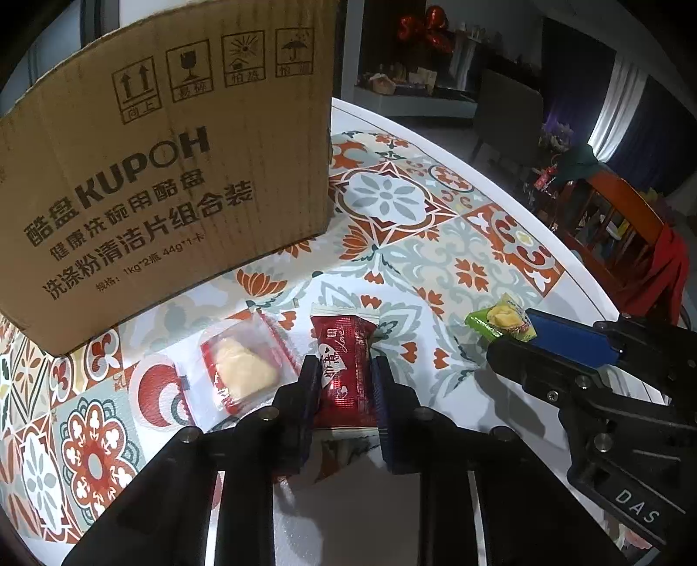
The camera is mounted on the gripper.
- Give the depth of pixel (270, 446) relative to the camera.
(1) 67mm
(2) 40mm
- 1
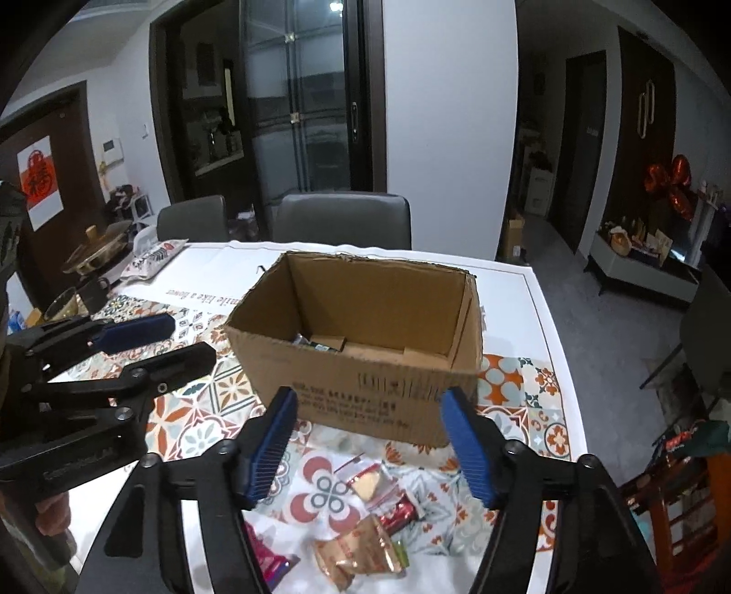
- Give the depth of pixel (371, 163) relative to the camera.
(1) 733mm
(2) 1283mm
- 2
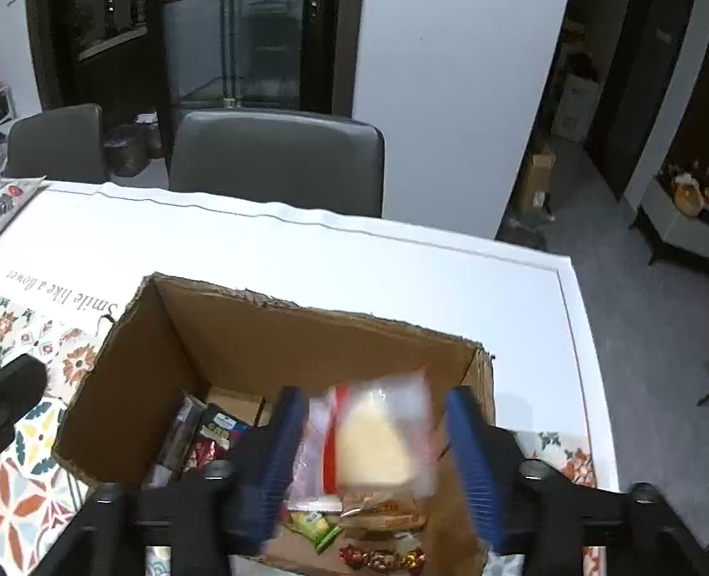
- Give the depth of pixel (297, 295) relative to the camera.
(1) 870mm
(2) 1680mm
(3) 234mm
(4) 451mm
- 4
